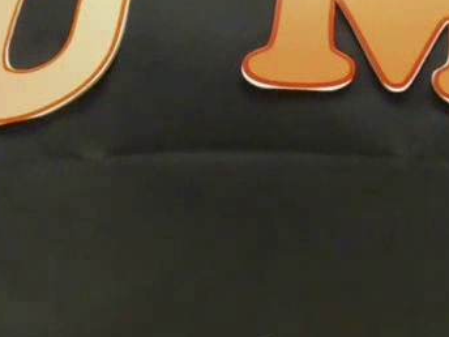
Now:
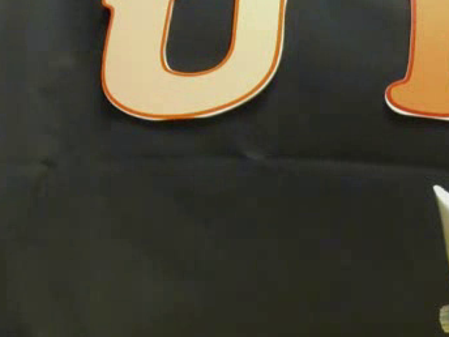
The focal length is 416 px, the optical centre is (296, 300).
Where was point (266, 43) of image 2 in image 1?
[107, 25]
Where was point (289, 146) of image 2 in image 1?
[130, 139]
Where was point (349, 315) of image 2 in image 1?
[217, 336]
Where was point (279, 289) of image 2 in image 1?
[132, 309]
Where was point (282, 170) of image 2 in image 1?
[123, 167]
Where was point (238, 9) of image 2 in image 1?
out of view
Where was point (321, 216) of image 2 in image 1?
[171, 219]
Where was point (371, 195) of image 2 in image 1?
[229, 189]
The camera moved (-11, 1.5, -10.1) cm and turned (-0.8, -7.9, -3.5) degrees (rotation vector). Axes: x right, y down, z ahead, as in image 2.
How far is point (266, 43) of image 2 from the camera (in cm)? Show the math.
Same point in image 1: (107, 25)
Lens distortion: too large to triangulate
Depth ~ 49.0 cm
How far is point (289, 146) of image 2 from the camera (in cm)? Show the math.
Same point in image 1: (130, 139)
Lens distortion: too large to triangulate
Depth ~ 54.6 cm
